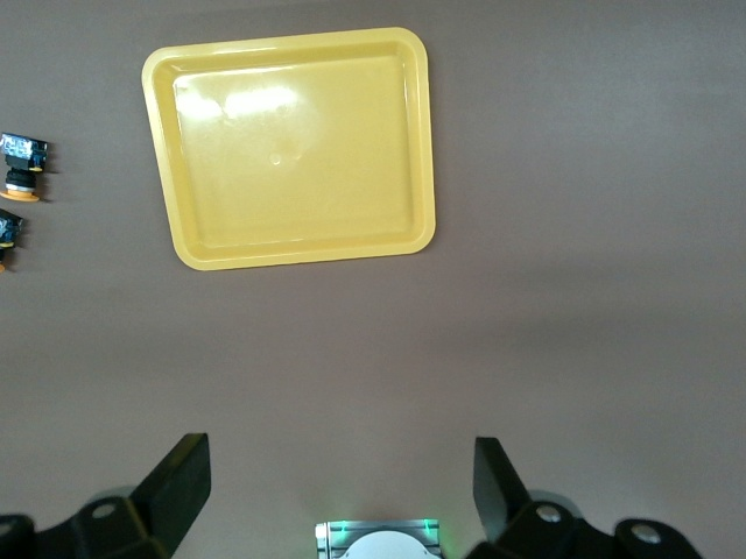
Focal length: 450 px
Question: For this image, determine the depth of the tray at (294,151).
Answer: 57.4 centimetres

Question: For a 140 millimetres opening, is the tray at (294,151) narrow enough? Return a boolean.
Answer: false

